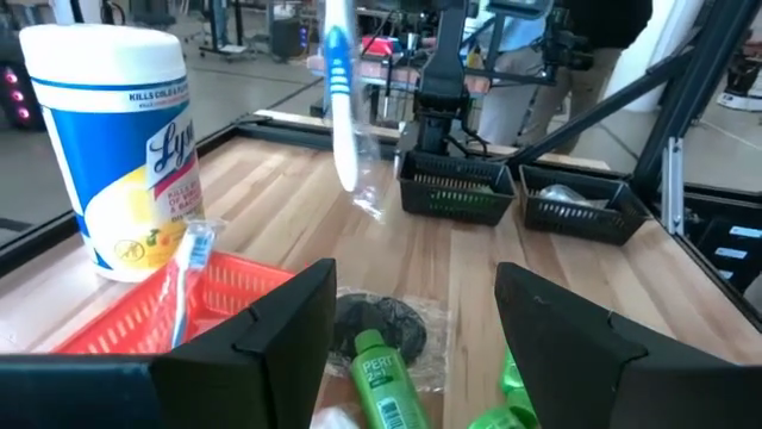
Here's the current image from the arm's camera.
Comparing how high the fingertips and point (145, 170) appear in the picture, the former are lower.
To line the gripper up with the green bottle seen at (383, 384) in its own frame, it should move 0.010 m left and 0.144 m down.
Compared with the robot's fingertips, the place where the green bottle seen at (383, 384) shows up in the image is lower.
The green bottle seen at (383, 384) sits 0.184 m from the gripper's fingertips.
